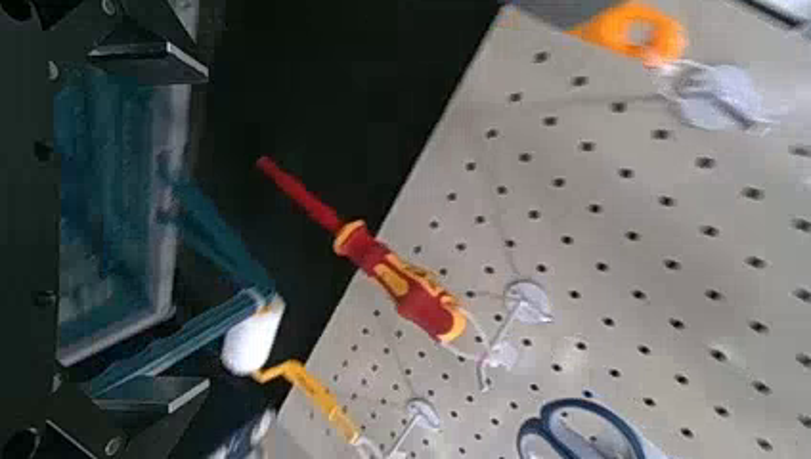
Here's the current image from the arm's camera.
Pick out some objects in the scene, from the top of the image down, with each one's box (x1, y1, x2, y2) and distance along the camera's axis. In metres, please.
white pegboard: [308, 0, 811, 459], 0.261 m
white plastic hook: [654, 59, 773, 134], 0.227 m
orange handled tool: [256, 157, 467, 342], 0.254 m
white plastic hook: [476, 279, 553, 392], 0.315 m
yellow plastic tool: [252, 360, 362, 446], 0.369 m
white plastic hook: [384, 398, 442, 459], 0.410 m

